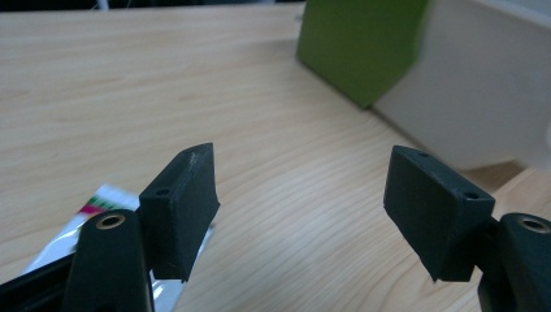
- Looking at this photo, what's the depth of the small shiny packet at <107, 198>?
- 0.165 m.
- Looking at this photo, what's the depth of pixel <247, 129>?
- 0.231 m.
- Looking at this photo, what's the depth of the white box at <468, 83>?
- 0.195 m.
- Looking at this photo, what's the depth of pixel <224, 277>?
- 0.141 m.
- Looking at this photo, what's the depth of pixel <31, 51>?
- 0.278 m.
- Looking at this photo, what's the depth of pixel <347, 42>?
- 0.266 m.
